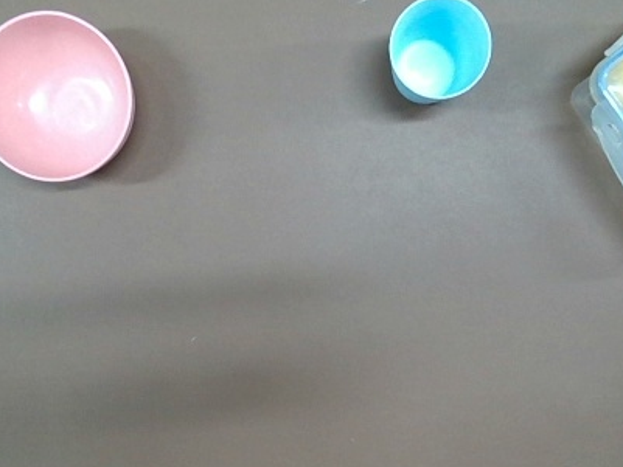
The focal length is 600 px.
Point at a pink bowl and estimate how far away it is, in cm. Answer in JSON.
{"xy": [48, 84], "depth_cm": 51.6}
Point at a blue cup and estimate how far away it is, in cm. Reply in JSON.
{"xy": [442, 38], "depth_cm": 50.6}
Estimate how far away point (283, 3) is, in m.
0.52
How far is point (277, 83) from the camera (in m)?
0.53
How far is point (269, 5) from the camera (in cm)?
52.1
